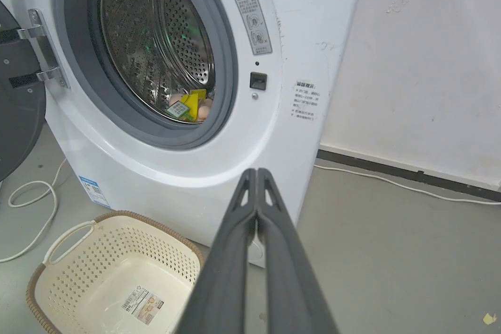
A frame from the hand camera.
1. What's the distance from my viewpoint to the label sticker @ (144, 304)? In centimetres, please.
52.3
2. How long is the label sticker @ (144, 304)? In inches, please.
3.2
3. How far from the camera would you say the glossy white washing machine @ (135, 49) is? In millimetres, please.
528
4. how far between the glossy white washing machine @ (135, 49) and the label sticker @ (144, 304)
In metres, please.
0.587
